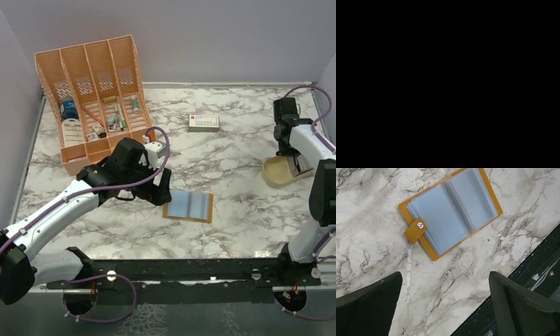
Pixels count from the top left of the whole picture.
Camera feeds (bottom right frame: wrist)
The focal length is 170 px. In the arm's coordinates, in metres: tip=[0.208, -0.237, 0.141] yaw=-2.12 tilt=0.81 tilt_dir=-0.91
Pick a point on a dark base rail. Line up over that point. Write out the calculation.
Dark base rail: pixel (557, 259)
Spot straight below the gripper: (419, 255)
Gap right in the image ≈ 0.317 m
Gap up in the image ≈ -0.026 m
Image right, in the arm's axes = (cos(yaw), sin(yaw)) = (cos(-2.12), sin(-2.12)) = (-0.522, -0.853)
Image up, in the arm's axes = (-sin(yaw), cos(yaw)) = (0.853, -0.522)
Move = gap right * image right + gap up * image up = 0.317 * (-0.522, -0.853) + (-0.026) * (0.853, -0.522) = (-0.188, -0.257) m
Goal = tip + move = (0.208, -0.237) + (-0.188, -0.257) = (0.020, -0.494) m
Distance to move = sqrt((-0.188)^2 + (-0.257)^2) = 0.318 m
Lined up to begin with (within 0.02 m)? 0.318 >= 0.02, so no
